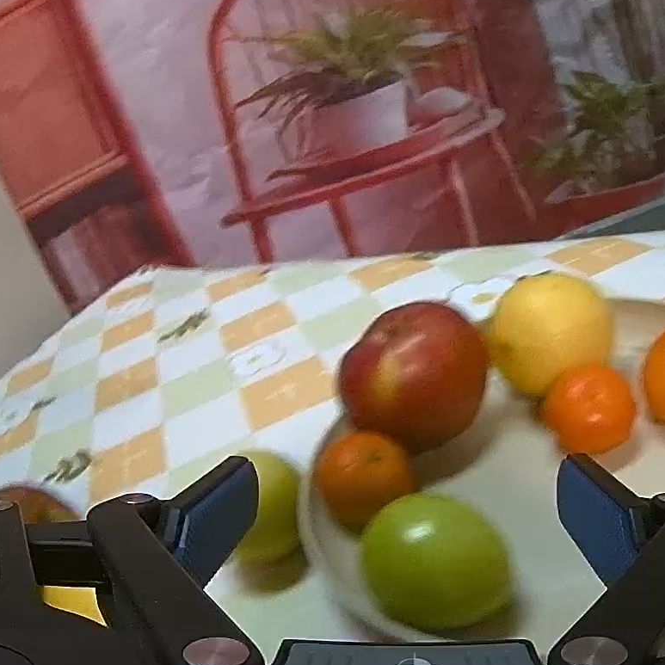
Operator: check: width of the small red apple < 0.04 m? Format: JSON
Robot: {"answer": false}
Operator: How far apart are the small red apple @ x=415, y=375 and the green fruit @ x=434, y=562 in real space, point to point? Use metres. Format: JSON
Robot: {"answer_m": 0.086}
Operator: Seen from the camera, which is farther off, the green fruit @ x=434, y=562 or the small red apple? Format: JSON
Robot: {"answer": "small red apple"}
